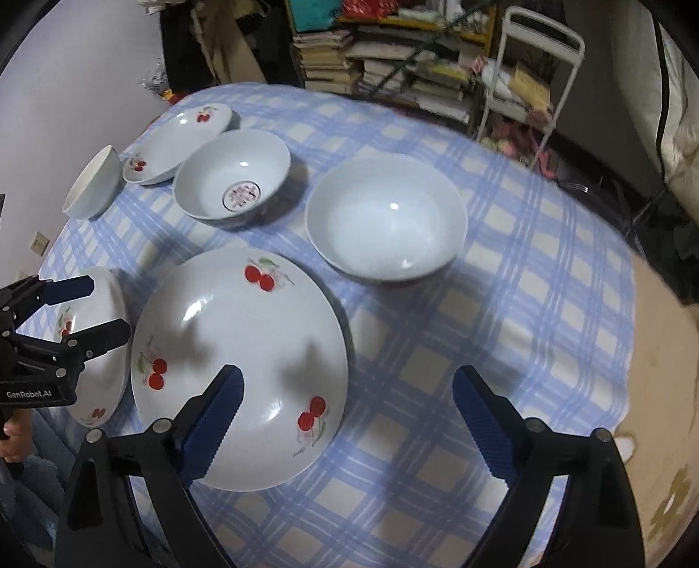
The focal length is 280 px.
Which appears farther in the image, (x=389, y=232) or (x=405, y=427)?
(x=389, y=232)

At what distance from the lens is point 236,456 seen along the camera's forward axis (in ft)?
0.538

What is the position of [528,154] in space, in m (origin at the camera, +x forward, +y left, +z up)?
(0.720, -0.614, 0.450)

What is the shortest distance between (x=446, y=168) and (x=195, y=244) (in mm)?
267

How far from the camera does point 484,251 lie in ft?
0.703

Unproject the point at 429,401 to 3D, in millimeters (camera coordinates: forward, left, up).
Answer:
(174, -56, -81)

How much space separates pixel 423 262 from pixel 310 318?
95 millimetres

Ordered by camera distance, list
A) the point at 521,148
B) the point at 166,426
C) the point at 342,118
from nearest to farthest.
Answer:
the point at 166,426 → the point at 342,118 → the point at 521,148

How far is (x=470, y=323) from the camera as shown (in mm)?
189

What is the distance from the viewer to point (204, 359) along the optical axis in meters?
0.200

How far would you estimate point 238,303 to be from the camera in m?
0.214

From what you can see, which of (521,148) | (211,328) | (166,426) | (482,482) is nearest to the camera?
(166,426)

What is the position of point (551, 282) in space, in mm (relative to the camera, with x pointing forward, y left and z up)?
(194, -176, 3)

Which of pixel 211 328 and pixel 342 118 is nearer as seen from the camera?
pixel 211 328

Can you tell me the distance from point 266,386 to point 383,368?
0.287ft

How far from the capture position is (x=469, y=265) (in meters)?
0.211

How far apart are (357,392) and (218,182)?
252 millimetres

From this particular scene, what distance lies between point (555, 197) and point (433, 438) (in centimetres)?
28.5

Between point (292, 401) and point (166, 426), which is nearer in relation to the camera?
point (166, 426)

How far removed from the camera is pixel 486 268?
0.680 ft

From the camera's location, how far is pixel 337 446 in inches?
6.60

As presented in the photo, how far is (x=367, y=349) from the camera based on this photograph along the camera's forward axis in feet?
0.626

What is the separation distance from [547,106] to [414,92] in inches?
19.56
